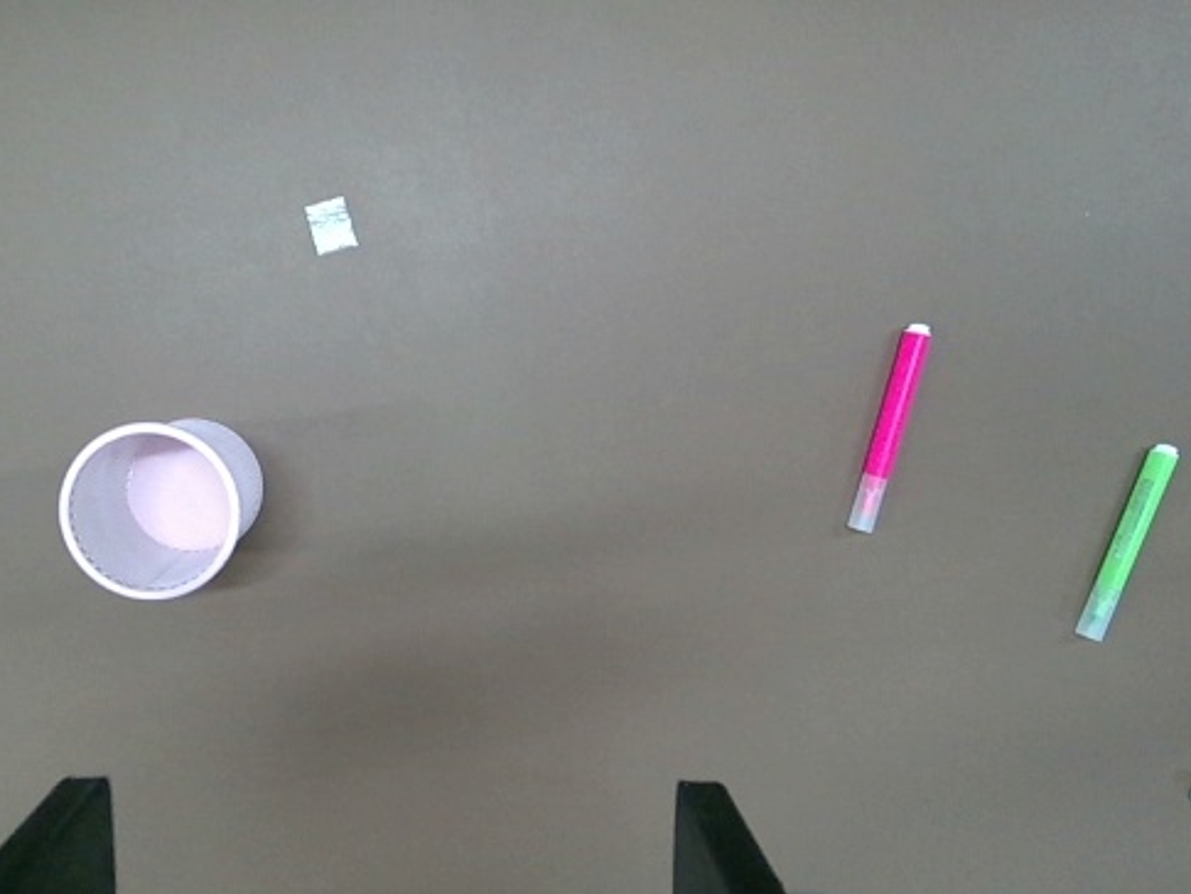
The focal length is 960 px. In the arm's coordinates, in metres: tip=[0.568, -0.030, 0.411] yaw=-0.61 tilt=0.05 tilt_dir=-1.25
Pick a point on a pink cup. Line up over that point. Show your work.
Pink cup: pixel (160, 509)
Where the gripper would land: (414, 467)
Error right in the picture: about -0.146 m
Error up in the picture: about -0.018 m
Picture right, in the arm's axes = (cos(yaw), sin(yaw)) = (cos(-0.61), sin(-0.61)) = (0.820, -0.573)
Picture up, in the arm's axes = (-sin(yaw), cos(yaw)) = (0.573, 0.820)
Move = error right * picture right + error up * picture up = -0.146 * (0.820, -0.573) + (-0.018) * (0.573, 0.820) = (-0.130, 0.069) m
Goal = tip + move = (0.568, -0.030) + (-0.130, 0.069) = (0.438, 0.039) m
Distance to move = sqrt((-0.130)^2 + 0.069^2) = 0.147 m
Already lined up (within 0.02 m)? 0.147 >= 0.02, so no
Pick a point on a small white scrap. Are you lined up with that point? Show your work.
Small white scrap: pixel (330, 222)
Where the gripper would land: (414, 467)
Error right in the picture: about -0.045 m
Error up in the picture: about 0.145 m
Picture right, in the arm's axes = (cos(yaw), sin(yaw)) = (cos(-0.61), sin(-0.61)) = (0.820, -0.573)
Picture up, in the arm's axes = (-sin(yaw), cos(yaw)) = (0.573, 0.820)
Move = error right * picture right + error up * picture up = -0.045 * (0.820, -0.573) + 0.145 * (0.573, 0.820) = (0.046, 0.145) m
Goal = tip + move = (0.568, -0.030) + (0.046, 0.145) = (0.614, 0.115) m
Distance to move = sqrt(0.046^2 + 0.145^2) = 0.152 m
Lined up (within 0.02 m)? 0.152 >= 0.02, so no
